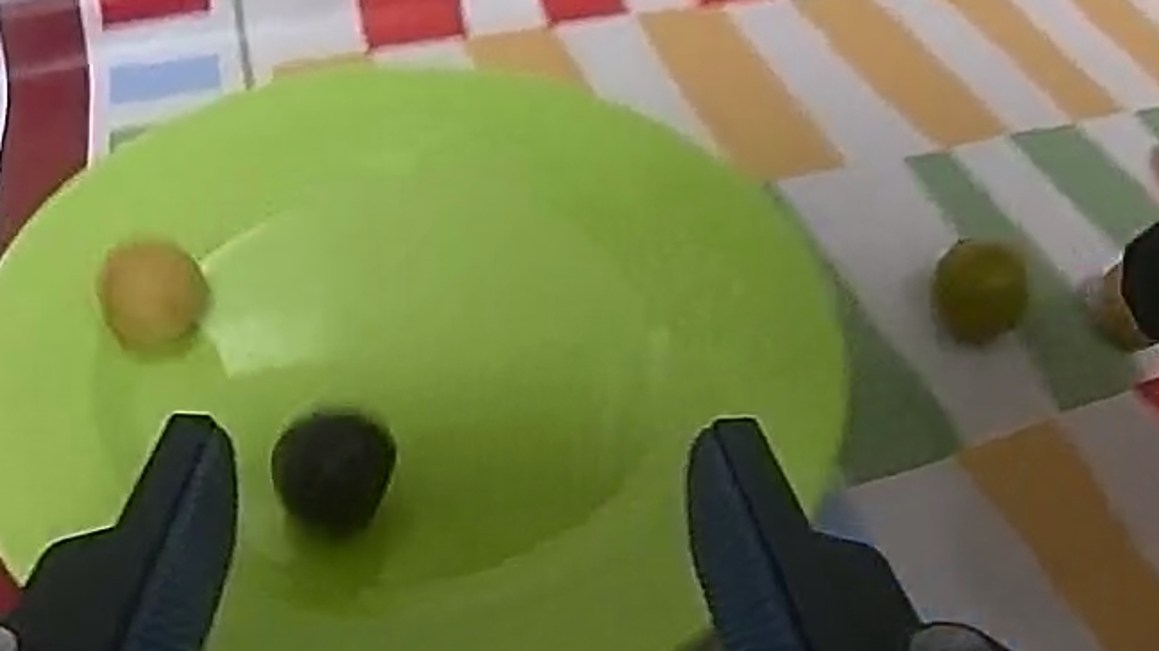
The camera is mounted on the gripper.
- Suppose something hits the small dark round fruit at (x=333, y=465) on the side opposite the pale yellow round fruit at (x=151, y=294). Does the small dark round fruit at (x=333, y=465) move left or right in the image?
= left
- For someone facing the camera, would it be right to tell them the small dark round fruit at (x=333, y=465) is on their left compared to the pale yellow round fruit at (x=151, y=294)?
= yes
